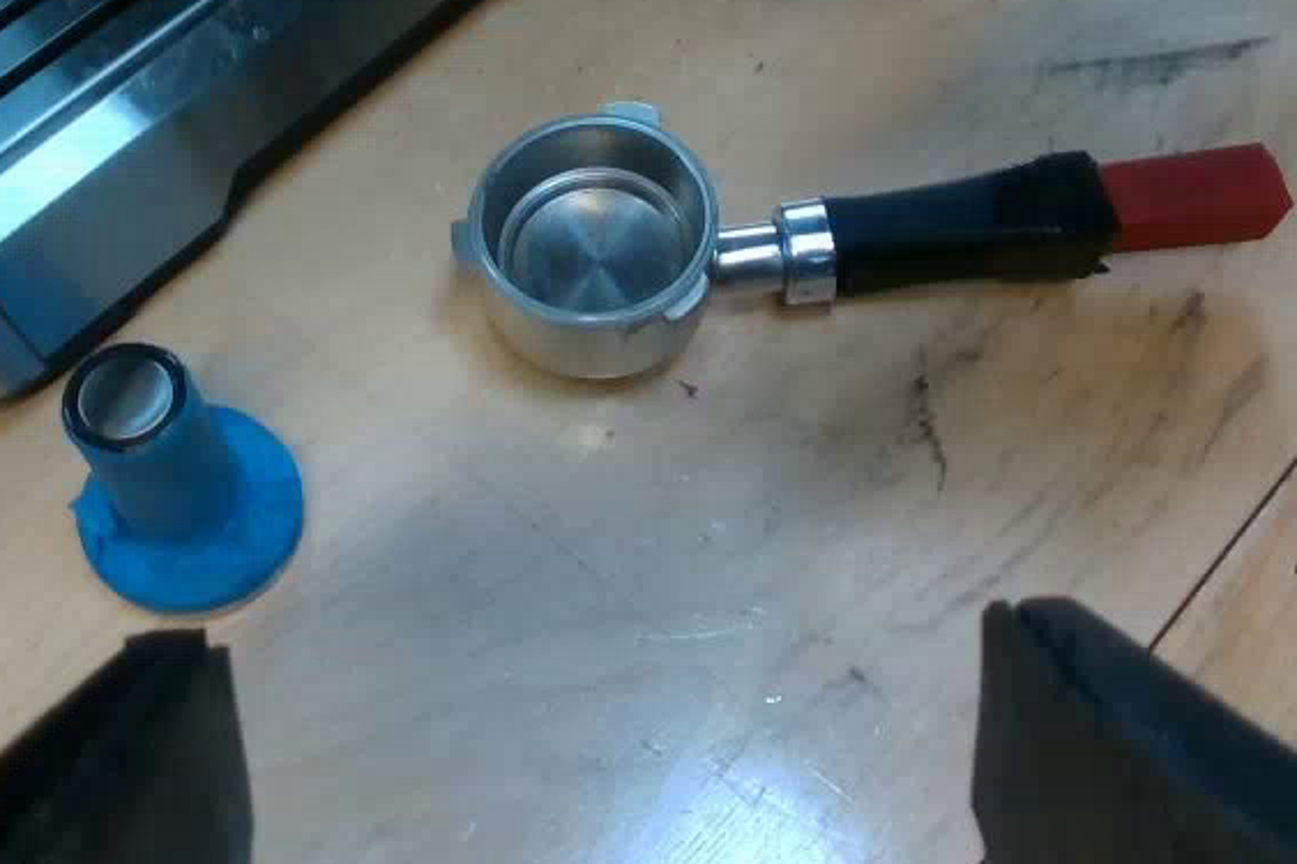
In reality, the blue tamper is 5 centimetres wide.
